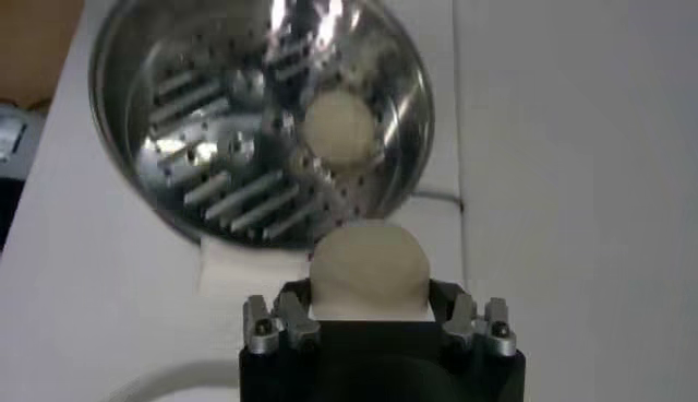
Input: Is point column 119, row 320 nearer the camera than the baozi at pixel column 339, row 127, or is it the reverse? Return JSON.
Output: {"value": "baozi at pixel column 339, row 127"}
Input: For my depth test, please say which of point column 485, row 187 and the basket at pixel column 208, row 99 is the farther object. Return JSON.
Output: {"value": "point column 485, row 187"}
Input: Distance of the basket at pixel column 208, row 99 relative to the baozi at pixel column 339, row 127 (cm)? Return JSON.
Output: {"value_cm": 14.1}
Input: I want to know how far point column 385, row 351 is from the camera. (Unit: cm) Return JSON.
Output: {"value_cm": 14.7}
Input: Depth to point column 642, row 237, please. (Unit: cm) Return JSON.
Output: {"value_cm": 31.4}
Input: From the camera's point of view, how much farther is point column 542, row 330 than point column 148, row 113 (cm)? Return JSON.
Output: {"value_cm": 5.8}
